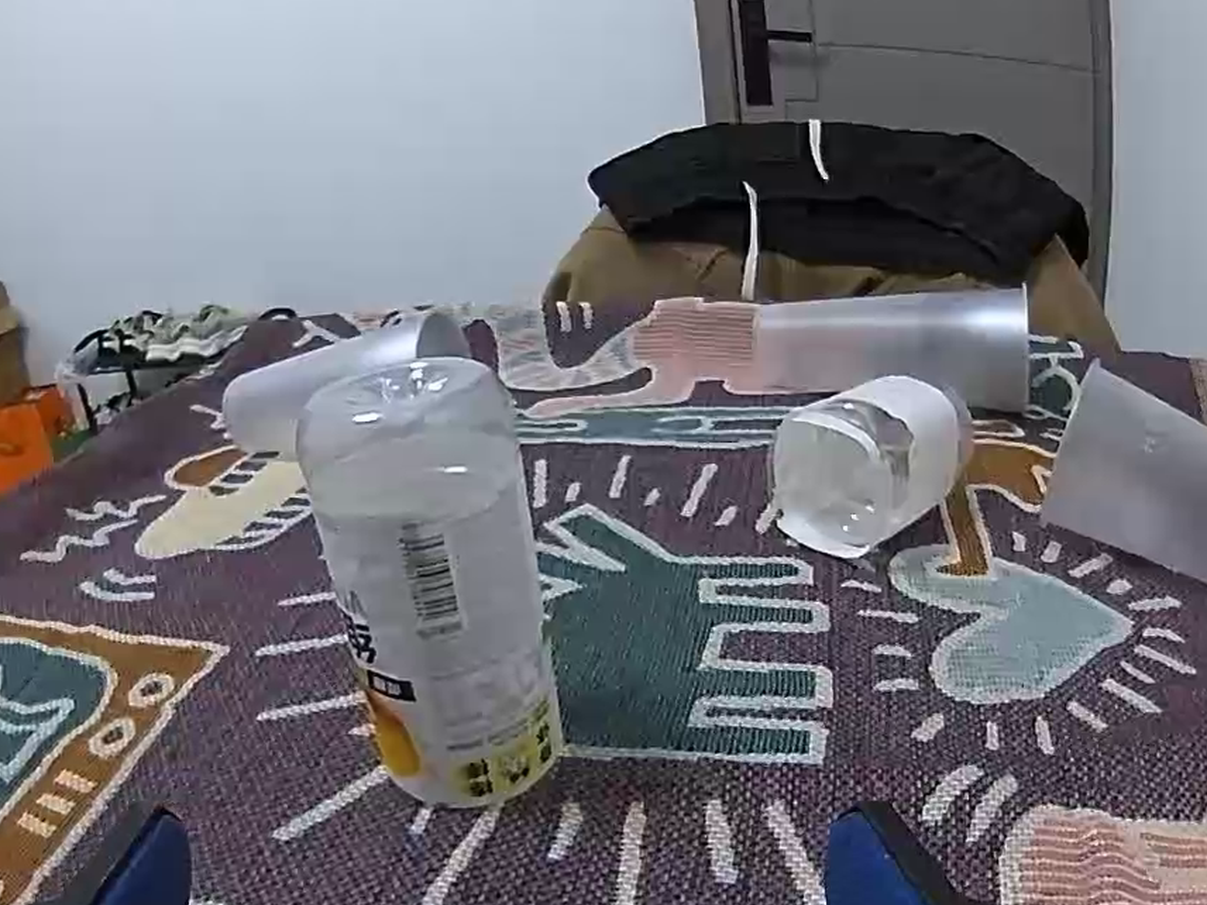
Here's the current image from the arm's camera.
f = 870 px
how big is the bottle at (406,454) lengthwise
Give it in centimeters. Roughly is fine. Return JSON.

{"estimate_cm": 13}

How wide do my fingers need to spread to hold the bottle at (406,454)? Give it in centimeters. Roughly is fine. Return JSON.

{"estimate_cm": 6}

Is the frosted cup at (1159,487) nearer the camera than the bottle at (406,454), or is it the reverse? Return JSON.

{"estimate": "bottle"}

